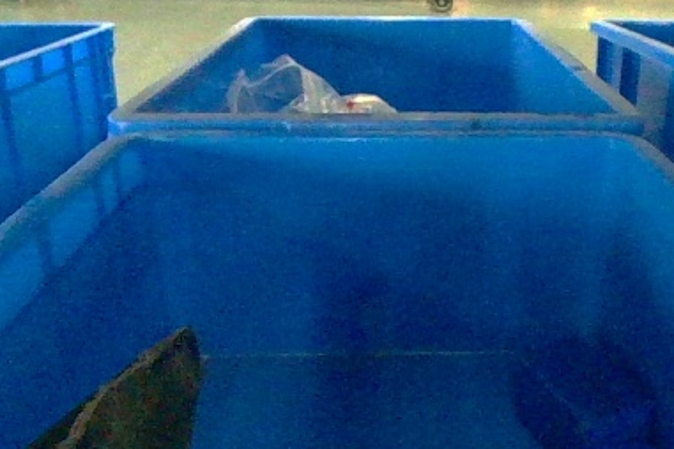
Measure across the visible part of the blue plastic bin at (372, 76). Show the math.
True size ≈ 34.3 cm
Edge pixels: (170, 76), (591, 76)
Size in the image = 591 - 170 = 421 px
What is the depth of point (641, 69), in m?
0.765
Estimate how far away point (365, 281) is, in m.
0.474
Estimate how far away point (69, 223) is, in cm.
34.4
